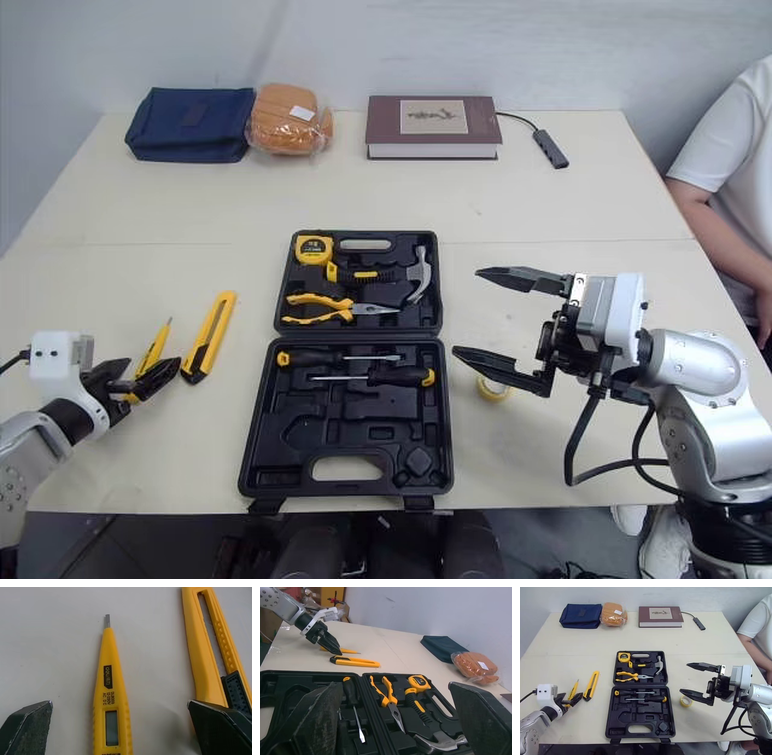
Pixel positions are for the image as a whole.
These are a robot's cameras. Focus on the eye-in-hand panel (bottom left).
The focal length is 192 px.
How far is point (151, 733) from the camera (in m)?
0.10
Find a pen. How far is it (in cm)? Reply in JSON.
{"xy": [111, 729], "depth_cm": 9.3}
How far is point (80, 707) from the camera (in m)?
0.10
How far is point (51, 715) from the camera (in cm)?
10.1
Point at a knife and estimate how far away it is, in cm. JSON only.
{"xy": [211, 656], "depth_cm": 11.6}
